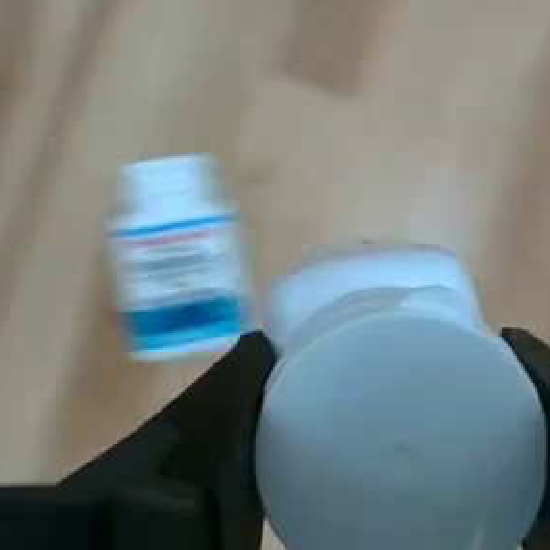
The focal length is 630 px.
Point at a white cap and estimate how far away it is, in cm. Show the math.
Pixel: (175, 175)
Opposite edges: (122, 185), (213, 175)
Size in the image = sqrt((213 - 122)**2 + (185 - 175)**2) = 92 px
Real size ~ 3.8 cm
Depth = focal length * real size / size in the image = 630 * 3.8 / 92 = 26.0 cm
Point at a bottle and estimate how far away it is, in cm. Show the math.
Pixel: (175, 245)
Opposite edges: (163, 159), (191, 353)
Size in the image = sqrt((191 - 163)**2 + (353 - 159)**2) = 196 px
Real size ~ 8.1 cm
Depth = focal length * real size / size in the image = 630 * 8.1 / 196 = 26.0 cm
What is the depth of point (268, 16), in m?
0.299
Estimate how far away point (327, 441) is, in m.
0.082
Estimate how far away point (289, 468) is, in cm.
8.2
